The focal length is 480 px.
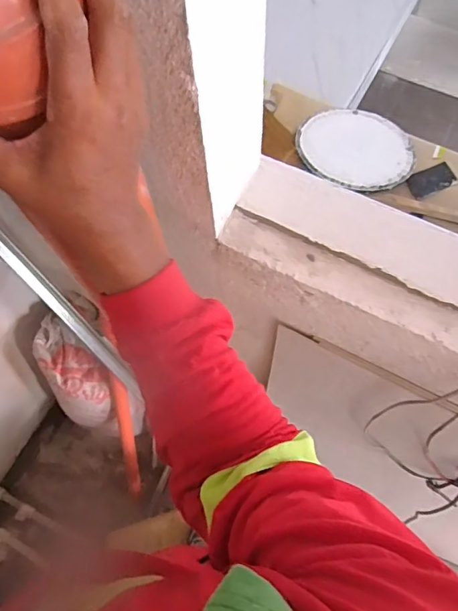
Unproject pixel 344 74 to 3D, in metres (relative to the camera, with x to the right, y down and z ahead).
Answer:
(0.391, -0.781, 1.639)

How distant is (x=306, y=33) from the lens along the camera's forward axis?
174.0cm

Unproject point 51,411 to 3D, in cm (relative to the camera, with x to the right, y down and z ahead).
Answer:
(-72.6, 43.4, 197.6)

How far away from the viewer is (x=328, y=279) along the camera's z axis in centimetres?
61.4

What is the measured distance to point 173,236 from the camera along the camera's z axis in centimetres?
70.7

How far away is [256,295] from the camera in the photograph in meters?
0.742

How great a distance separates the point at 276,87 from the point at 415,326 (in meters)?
1.027

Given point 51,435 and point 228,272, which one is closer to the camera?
point 228,272

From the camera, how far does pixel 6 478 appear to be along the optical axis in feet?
6.325

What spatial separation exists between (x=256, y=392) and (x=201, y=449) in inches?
2.43

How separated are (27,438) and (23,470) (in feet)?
0.508

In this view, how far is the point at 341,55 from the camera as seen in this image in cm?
167.1

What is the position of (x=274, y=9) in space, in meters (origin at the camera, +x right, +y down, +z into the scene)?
(0.166, -1.088, 1.777)

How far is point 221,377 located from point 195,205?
29.8 cm

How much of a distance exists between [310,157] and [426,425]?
0.725 m

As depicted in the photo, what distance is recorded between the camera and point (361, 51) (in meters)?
1.662

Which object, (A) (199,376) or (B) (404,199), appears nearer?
(A) (199,376)

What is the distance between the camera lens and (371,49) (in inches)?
65.31

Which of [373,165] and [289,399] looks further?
[373,165]

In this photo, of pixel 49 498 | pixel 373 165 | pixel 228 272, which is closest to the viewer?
pixel 228 272

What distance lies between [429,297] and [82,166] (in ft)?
1.545

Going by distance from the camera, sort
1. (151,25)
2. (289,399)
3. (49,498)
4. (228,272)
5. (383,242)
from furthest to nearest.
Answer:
(49,498), (289,399), (228,272), (383,242), (151,25)

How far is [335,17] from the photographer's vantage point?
1.750m
